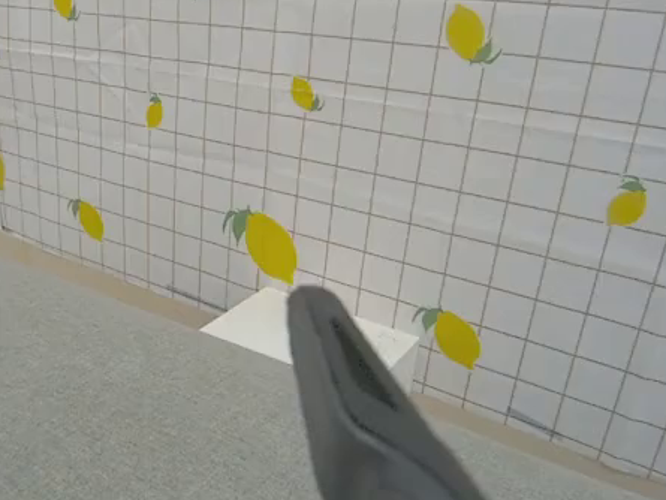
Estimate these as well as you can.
shallower of pixel [618, 27] and pixel [211, 113]	Pixel [618, 27].
shallower of pixel [588, 446] and pixel [422, 499]	Pixel [422, 499].
shallower of pixel [126, 181] and pixel [166, 430]	Pixel [166, 430].
pixel [434, 229] depth value	929 millimetres.
estimated 3D distance, pixel [422, 499] to pixel [618, 27]	789 millimetres.
